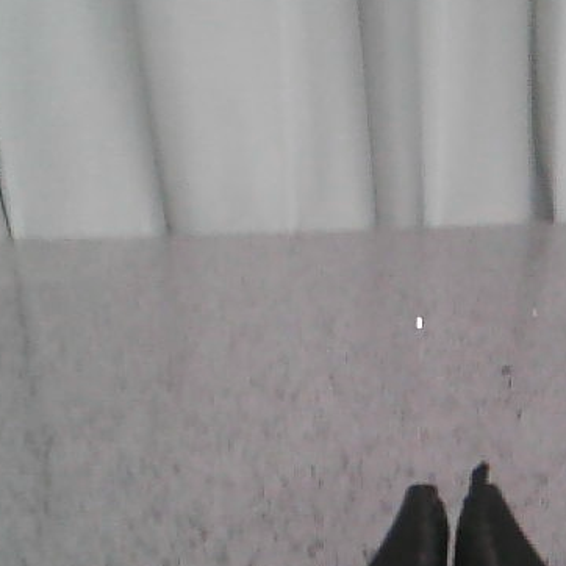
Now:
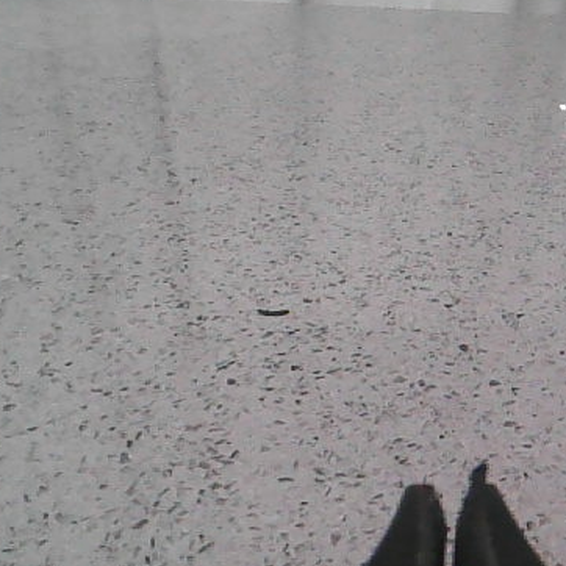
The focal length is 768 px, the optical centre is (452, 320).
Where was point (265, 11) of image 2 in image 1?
[131, 248]
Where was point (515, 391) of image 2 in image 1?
out of view
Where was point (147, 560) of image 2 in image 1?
out of view
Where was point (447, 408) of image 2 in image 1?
out of view
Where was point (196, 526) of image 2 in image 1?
out of view
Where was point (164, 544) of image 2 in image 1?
out of view
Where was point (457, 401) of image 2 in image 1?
out of view
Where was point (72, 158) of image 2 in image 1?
out of view
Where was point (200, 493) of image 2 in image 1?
out of view
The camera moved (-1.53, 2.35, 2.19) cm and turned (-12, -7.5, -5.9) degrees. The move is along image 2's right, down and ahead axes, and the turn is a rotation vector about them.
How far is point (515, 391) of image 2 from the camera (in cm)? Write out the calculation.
Same point in image 1: out of view, so can't triangulate
Estimated depth ≈ 21.2 cm
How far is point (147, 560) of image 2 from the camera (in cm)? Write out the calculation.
Same point in image 1: out of view, so can't triangulate
Estimated depth ≈ 16.2 cm
